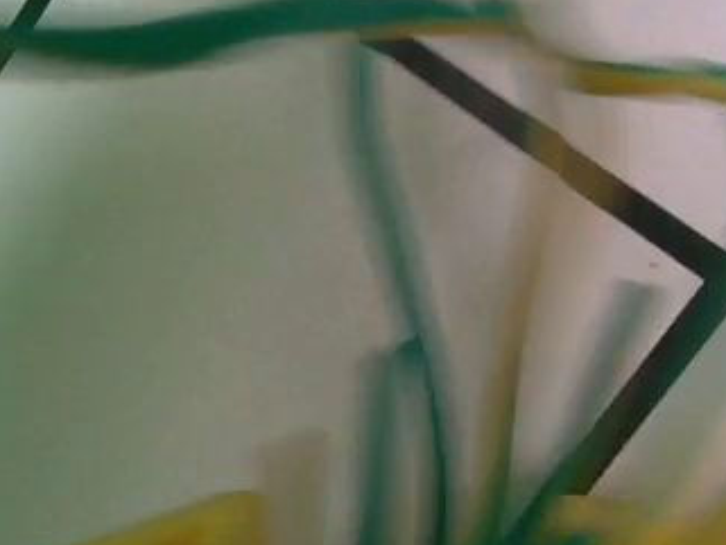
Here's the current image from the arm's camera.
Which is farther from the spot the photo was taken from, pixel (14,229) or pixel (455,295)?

Pixel (14,229) is further away.

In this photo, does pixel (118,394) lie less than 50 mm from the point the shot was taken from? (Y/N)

N

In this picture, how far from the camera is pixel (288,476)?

It's 111 mm away.

